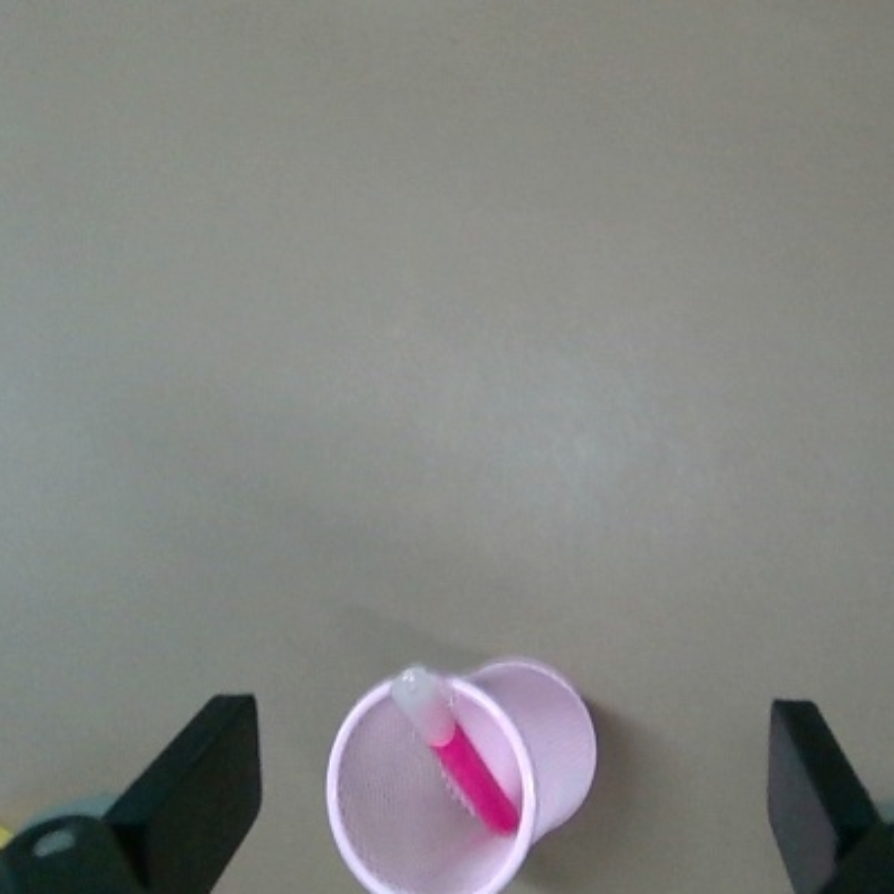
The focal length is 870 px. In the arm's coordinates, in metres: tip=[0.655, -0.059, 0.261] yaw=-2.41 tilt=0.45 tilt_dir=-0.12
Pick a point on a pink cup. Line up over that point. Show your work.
Pink cup: pixel (411, 839)
Spot straight below the gripper: (717, 680)
Offset right in the picture ~ -0.128 m
Offset up in the picture ~ -0.065 m
Picture right, in the arm's axes = (cos(yaw), sin(yaw)) = (cos(-2.41), sin(-2.41)) = (-0.744, -0.668)
Picture up, in the arm's axes = (-sin(yaw), cos(yaw)) = (0.668, -0.744)
Move = offset right * picture right + offset up * picture up = -0.128 * (-0.744, -0.668) + (-0.065) * (0.668, -0.744) = (0.052, 0.134) m
Goal = tip + move = (0.655, -0.059) + (0.052, 0.134) = (0.707, 0.075) m
Distance to move = sqrt(0.052**2 + 0.134**2) = 0.144 m
Lined up already (within 0.02 m)? 0.144 >= 0.02, so no
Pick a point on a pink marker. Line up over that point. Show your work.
Pink marker: pixel (420, 693)
Spot straight below the gripper: (717, 680)
Offset right in the picture ~ -0.096 m
Offset up in the picture ~ 0.000 m
Picture right, in the arm's axes = (cos(yaw), sin(yaw)) = (cos(-2.41), sin(-2.41)) = (-0.744, -0.668)
Picture up, in the arm's axes = (-sin(yaw), cos(yaw)) = (0.668, -0.744)
Move = offset right * picture right + offset up * picture up = -0.096 * (-0.744, -0.668) + 0.000 * (0.668, -0.744) = (0.071, 0.064) m
Goal = tip + move = (0.655, -0.059) + (0.071, 0.064) = (0.726, 0.005) m
Distance to move = sqrt(0.071**2 + 0.064**2) = 0.096 m
Lined up already (within 0.02 m)? 0.096 >= 0.02, so no
